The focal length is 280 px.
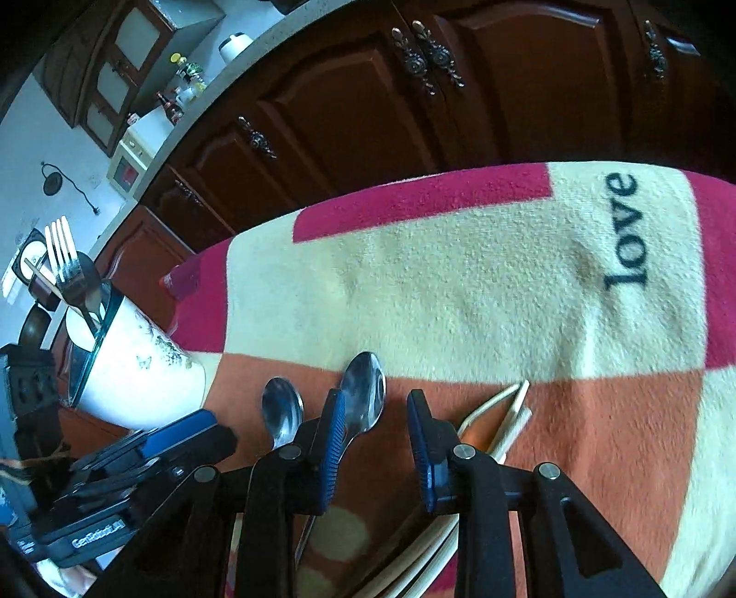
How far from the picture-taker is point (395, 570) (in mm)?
88

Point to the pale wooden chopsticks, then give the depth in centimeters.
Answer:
(511, 409), 10.9 centimeters

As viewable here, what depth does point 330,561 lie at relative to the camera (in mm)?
108

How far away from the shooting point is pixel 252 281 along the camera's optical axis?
0.217 meters

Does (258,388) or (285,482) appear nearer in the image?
(285,482)

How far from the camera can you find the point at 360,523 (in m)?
0.115

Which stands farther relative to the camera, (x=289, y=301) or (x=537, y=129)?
(x=537, y=129)

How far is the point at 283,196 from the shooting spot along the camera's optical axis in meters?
0.695

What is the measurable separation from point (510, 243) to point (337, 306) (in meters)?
0.106

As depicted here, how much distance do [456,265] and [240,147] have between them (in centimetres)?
70.6

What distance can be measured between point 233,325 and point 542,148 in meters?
0.565

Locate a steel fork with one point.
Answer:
(62,253)

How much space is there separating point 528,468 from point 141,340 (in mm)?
272

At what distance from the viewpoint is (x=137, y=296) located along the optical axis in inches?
34.80

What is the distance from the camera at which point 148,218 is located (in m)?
0.879

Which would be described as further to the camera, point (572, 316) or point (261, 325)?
point (261, 325)

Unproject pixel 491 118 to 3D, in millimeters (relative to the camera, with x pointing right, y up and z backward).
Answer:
(213, 367, -365)

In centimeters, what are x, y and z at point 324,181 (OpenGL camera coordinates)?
(-11.3, 35.5, -61.9)

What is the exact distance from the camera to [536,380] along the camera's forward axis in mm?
110

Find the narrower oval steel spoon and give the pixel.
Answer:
(365, 395)
